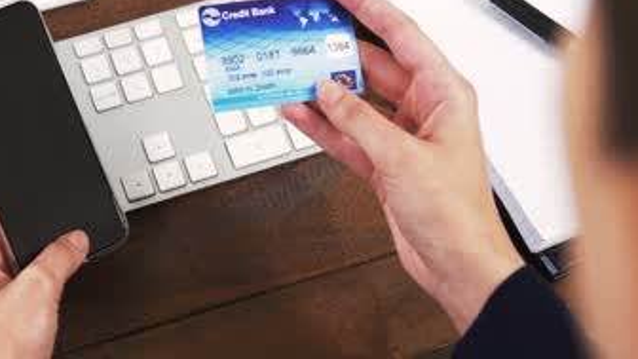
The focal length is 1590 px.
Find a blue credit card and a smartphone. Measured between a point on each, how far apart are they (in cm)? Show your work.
Blue credit card: pixel (278, 50), depth ≈ 84.5 cm
Smartphone: pixel (25, 133), depth ≈ 85.9 cm
Gap across the image ≈ 14.3 cm
Depth gap = 85.9 - 84.5 = 1.4 cm
Straight-line distance = √(gap across the image² + depth gap²) = √(14.3² + 1.4²) = 14.4 cm
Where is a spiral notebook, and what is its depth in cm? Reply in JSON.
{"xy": [498, 42], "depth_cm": 91.9}
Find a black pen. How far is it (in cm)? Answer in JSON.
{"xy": [528, 16], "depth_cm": 91.8}
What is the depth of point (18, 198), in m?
0.84
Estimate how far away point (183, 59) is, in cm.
91.9
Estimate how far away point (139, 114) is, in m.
0.91
